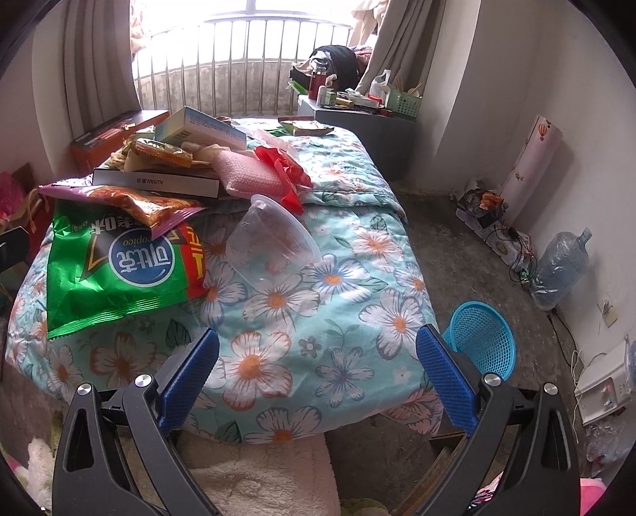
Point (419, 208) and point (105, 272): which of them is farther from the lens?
point (419, 208)
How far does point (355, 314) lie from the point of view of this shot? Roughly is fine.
About 21 cm from the camera.
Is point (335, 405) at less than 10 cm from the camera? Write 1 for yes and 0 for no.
0
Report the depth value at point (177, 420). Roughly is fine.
Point (177, 420) sits about 6 cm away.
